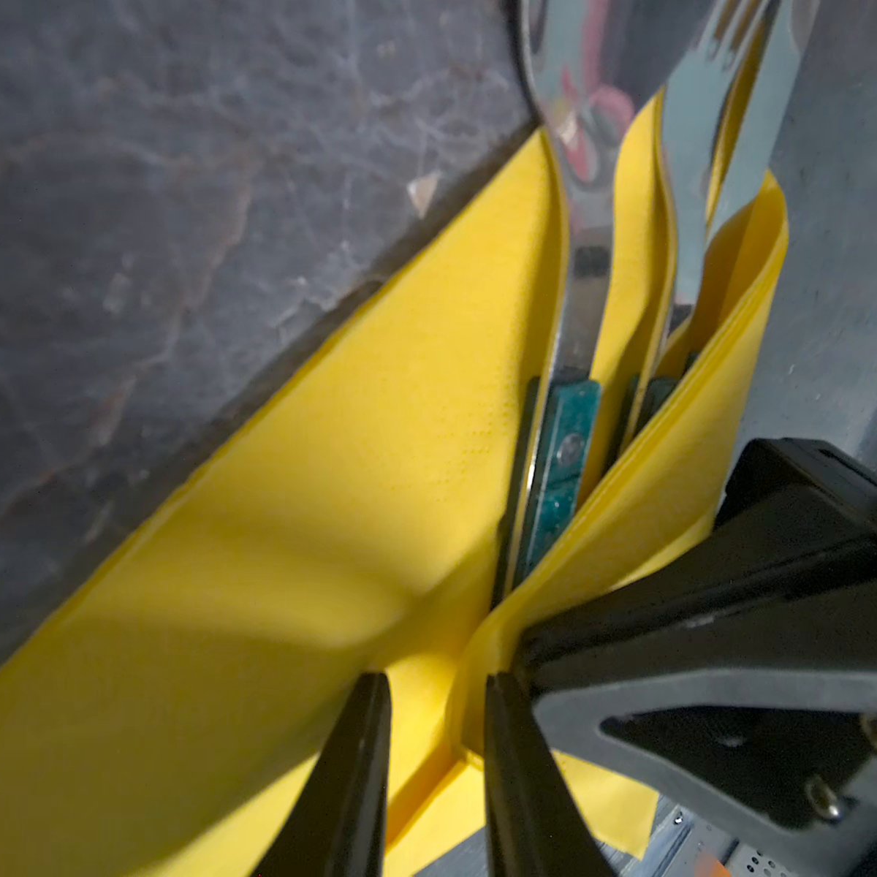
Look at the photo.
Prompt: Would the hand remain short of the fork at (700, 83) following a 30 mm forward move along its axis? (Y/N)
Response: Y

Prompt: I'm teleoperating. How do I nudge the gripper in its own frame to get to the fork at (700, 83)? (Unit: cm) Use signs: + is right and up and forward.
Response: [5.2, 10.0, 4.8]

